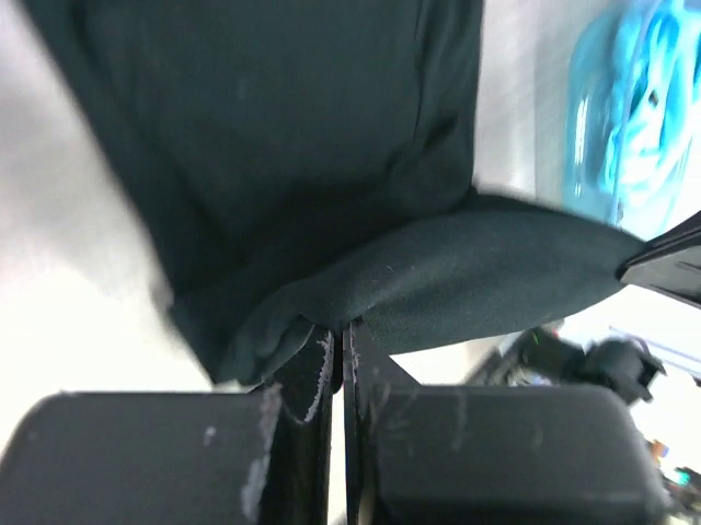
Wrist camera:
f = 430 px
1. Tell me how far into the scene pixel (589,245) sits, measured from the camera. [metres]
0.27 meters
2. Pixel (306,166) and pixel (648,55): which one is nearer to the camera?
pixel (306,166)
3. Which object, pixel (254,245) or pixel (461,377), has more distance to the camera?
pixel (461,377)
